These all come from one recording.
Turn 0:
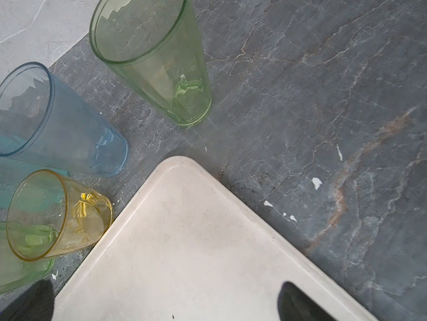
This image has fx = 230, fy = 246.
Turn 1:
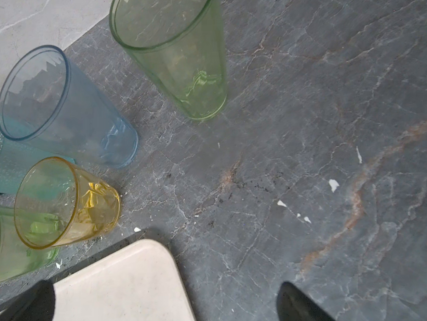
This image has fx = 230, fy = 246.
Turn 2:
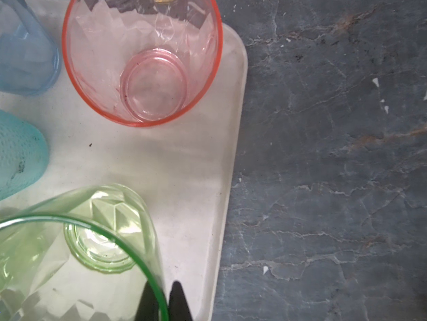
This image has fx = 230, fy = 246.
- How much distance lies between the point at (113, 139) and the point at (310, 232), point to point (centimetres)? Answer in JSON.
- {"result_cm": 20.0}
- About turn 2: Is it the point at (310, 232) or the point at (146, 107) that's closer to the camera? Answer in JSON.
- {"result": "point at (146, 107)"}
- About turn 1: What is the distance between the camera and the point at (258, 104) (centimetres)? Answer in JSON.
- {"result_cm": 27.4}
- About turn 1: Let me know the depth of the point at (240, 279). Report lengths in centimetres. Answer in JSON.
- {"result_cm": 23.3}
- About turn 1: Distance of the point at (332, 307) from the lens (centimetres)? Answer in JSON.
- {"result_cm": 21.7}
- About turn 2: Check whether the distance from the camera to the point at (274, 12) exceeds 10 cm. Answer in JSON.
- {"result": true}
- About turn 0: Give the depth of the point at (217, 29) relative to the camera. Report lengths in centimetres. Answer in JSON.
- {"result_cm": 31.1}
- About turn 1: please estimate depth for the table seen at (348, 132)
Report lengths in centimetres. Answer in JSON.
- {"result_cm": 24.9}
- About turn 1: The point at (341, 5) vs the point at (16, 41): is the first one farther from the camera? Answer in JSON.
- {"result": false}
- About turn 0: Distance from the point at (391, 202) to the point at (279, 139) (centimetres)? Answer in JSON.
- {"result_cm": 10.1}
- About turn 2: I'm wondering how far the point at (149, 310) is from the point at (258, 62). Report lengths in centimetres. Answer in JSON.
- {"result_cm": 20.7}
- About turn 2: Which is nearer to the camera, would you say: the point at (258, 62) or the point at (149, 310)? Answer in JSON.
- {"result": "point at (149, 310)"}
